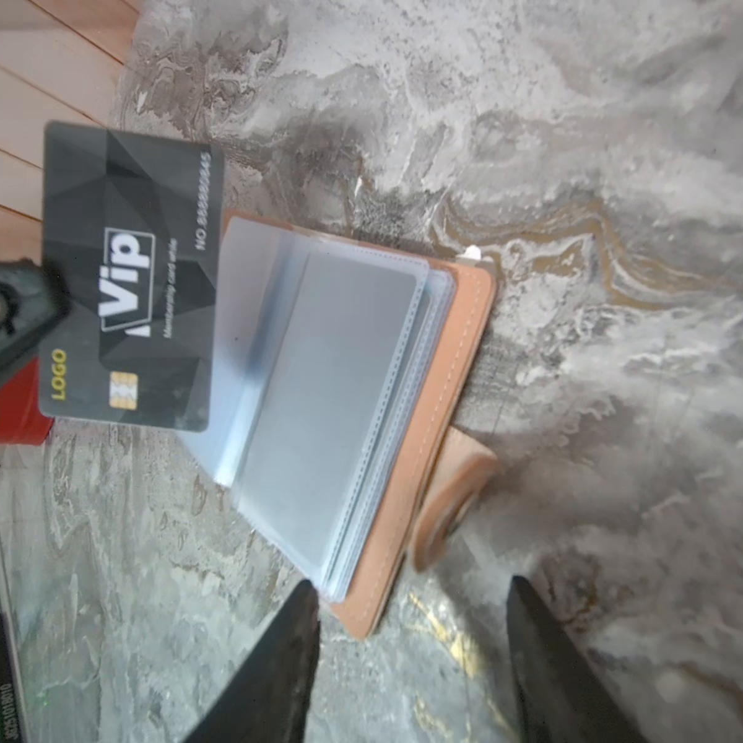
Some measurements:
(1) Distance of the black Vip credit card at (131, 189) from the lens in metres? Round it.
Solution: 0.13 m
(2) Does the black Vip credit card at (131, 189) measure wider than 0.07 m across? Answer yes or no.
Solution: no
